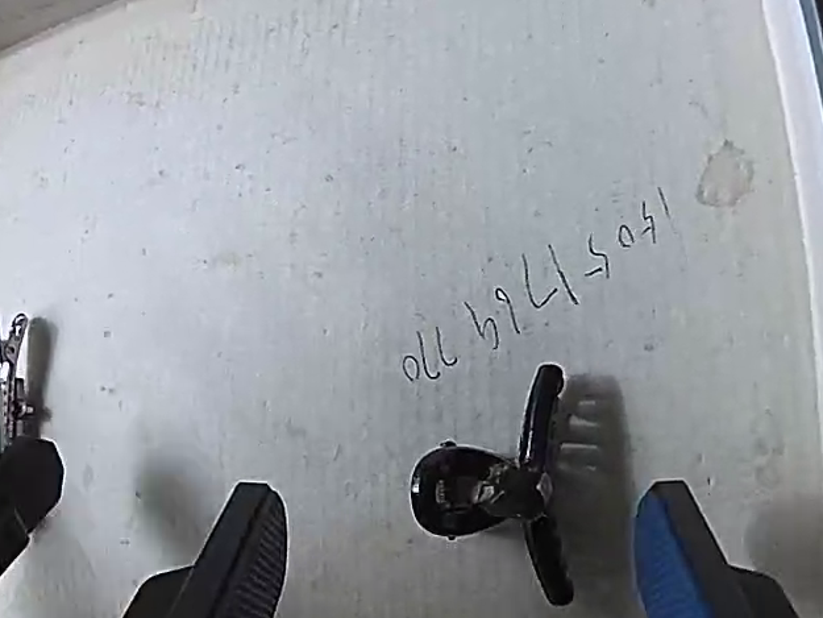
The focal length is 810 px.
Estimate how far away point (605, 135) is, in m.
0.16
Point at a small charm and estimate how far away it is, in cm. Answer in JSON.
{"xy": [466, 490], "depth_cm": 14.6}
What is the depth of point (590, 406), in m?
0.15
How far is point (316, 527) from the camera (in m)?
0.17
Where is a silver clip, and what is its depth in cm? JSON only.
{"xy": [13, 407], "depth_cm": 20.1}
